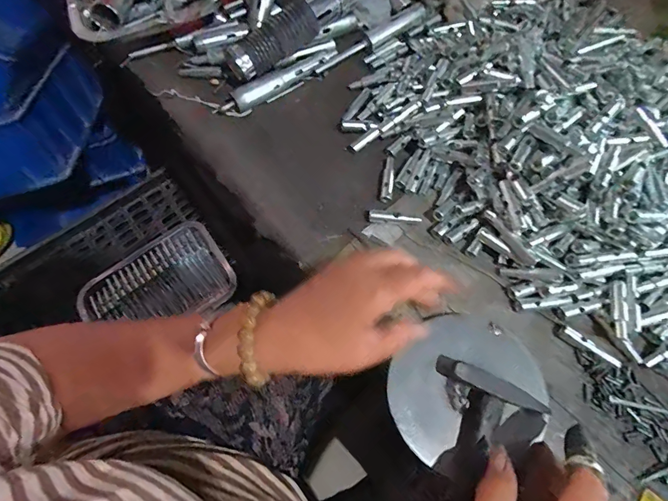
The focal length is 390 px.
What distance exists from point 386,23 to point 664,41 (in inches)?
11.86

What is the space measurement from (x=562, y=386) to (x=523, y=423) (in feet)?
0.172

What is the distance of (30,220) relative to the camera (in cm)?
101.5

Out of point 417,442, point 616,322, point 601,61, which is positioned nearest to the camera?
point 417,442

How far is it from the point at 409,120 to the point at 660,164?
9.13 inches

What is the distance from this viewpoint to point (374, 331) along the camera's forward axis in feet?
0.961

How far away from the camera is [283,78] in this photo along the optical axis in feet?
1.442

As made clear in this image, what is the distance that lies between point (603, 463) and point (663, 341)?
11.8 cm

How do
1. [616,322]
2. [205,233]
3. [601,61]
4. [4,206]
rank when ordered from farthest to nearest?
[4,206] > [205,233] > [601,61] > [616,322]

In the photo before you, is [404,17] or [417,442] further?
[404,17]

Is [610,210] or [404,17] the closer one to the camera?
[610,210]

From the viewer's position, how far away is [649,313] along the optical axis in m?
0.346

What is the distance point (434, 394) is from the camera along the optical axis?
1.039 feet

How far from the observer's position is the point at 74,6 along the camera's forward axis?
0.426 m

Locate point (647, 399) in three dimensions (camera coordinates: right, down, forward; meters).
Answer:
(0.259, 0.123, 0.324)

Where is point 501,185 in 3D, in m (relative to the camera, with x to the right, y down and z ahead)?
(0.155, -0.060, 0.362)

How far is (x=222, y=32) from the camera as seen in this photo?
1.558ft

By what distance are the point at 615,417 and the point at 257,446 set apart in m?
0.339

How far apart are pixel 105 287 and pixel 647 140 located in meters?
0.797

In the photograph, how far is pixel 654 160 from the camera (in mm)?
354

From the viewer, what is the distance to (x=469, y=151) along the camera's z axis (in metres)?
0.398

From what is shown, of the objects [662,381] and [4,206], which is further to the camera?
[4,206]

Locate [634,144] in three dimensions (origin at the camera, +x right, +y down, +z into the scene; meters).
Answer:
(0.274, -0.097, 0.358)
